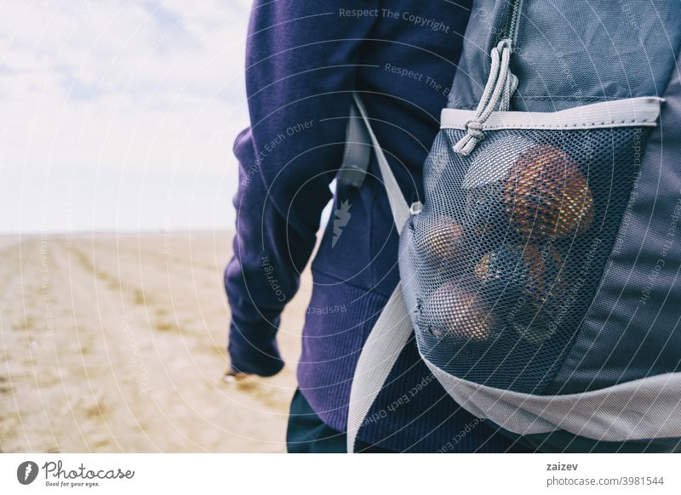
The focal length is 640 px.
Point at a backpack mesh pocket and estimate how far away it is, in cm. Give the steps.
Pixel: (515, 247)
Edges: (449, 372), (581, 129)
Apparent size = √((581 − 449)² + (372 − 129)²) = 277 px
Real size ≈ 21.6 cm
Depth = focal length × real size ÷ apparent size = 640 × 21.6 ÷ 277 = 49.9 cm
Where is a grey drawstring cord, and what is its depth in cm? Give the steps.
Pixel: (490, 97)
Edges: (465, 155), (510, 40)
Apparent size = √((510 − 465)² + (155 − 40)²) = 123 px
Real size ≈ 9.9 cm
Depth = focal length × real size ÷ apparent size = 640 × 9.9 ÷ 123 = 51.5 cm
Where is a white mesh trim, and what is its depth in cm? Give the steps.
Pixel: (564, 116)
Edges: (440, 123), (658, 111)
Apparent size = √((658 − 440)² + (123 − 111)²) = 218 px
Real size ≈ 16.3 cm
Depth = focal length × real size ÷ apparent size = 640 × 16.3 ÷ 218 = 47.9 cm
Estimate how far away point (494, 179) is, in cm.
49.7
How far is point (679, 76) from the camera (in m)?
0.46
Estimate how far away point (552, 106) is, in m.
0.50
